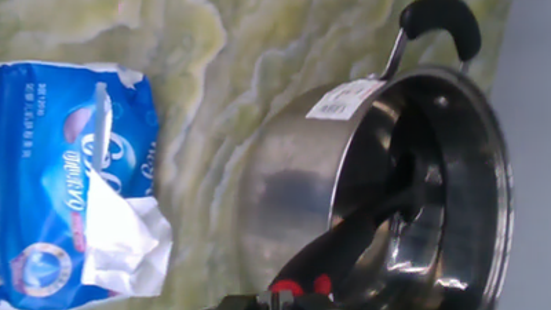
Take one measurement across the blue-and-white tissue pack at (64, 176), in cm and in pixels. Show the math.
Real size ≈ 14.1 cm
Endpoints: (52, 64), (78, 308)
Size in the image = √((78 − 52)² + (308 − 64)²) = 245 px
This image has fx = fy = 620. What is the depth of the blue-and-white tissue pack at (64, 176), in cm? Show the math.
Depth = focal length × real size ÷ size in the image = 620 × 14.1 ÷ 245 = 35.7 cm
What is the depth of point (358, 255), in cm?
36.4
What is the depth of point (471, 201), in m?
0.56
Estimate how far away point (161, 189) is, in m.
0.45
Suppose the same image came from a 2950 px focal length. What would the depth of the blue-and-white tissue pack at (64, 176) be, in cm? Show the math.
Depth = focal length × real size ÷ size in the image = 2950 × 14.1 ÷ 245 = 169.8 cm
